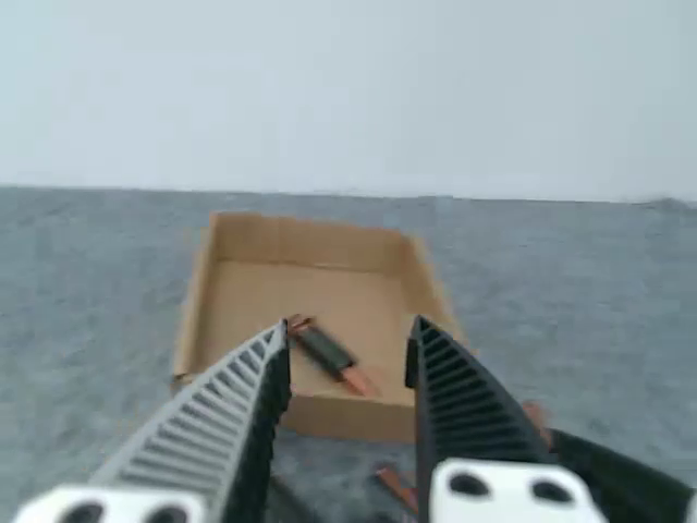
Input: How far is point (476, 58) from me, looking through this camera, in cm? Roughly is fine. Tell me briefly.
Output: Point (476, 58) sits 51 cm from the camera.
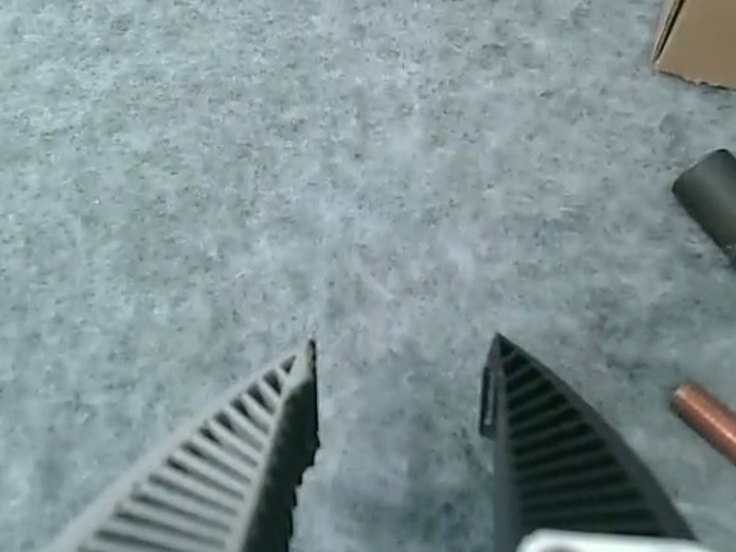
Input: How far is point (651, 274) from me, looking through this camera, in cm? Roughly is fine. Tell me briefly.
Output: Point (651, 274) sits 17 cm from the camera.
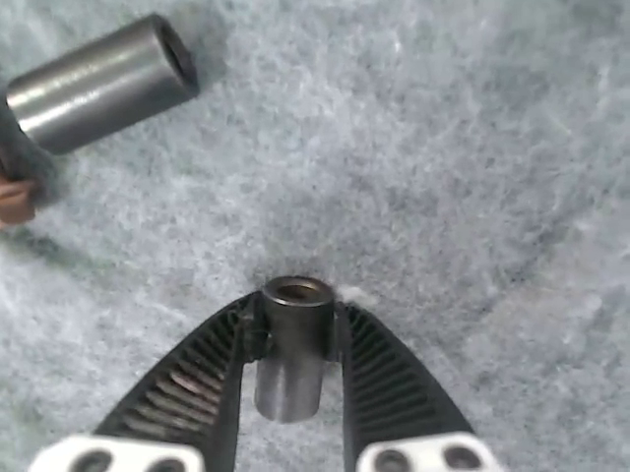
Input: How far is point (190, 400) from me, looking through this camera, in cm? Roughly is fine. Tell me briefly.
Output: Point (190, 400) sits 9 cm from the camera.
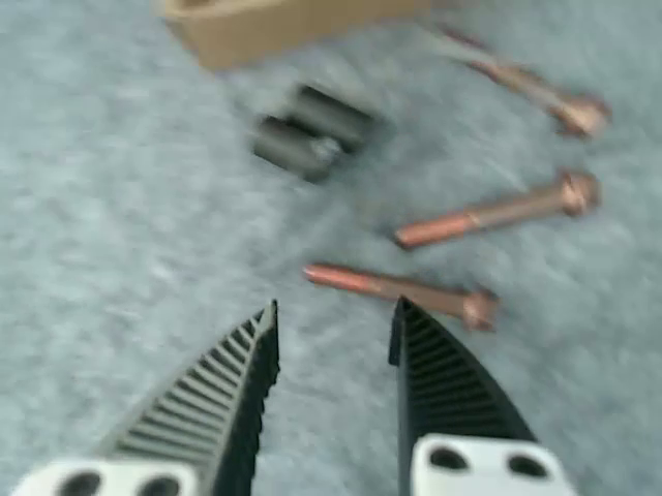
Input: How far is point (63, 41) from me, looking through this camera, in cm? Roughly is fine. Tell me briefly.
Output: Point (63, 41) sits 21 cm from the camera.
